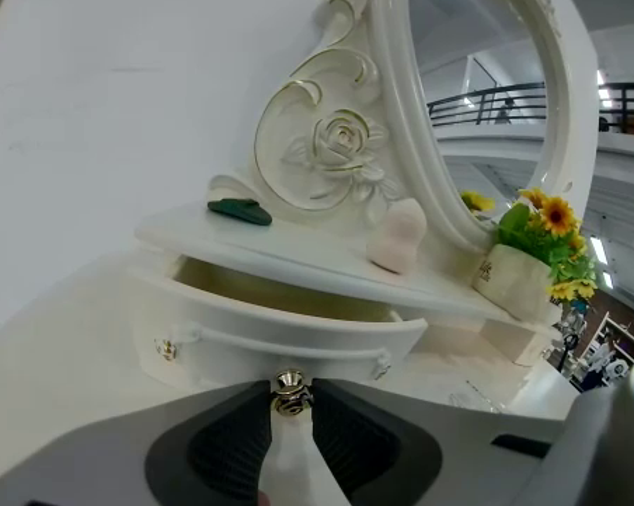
> What is the Euclidean distance between the drawer at (271, 325) and point (296, 362)?
About 0.027 m, straight-line.
> Find a knob and give the pixel.
(292, 395)
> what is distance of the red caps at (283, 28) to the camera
I don't see any red caps in this image.
> Camera distance of point (368, 223)?
It's 0.254 m away.
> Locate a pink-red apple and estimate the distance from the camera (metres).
I don't see any pink-red apple in this image.
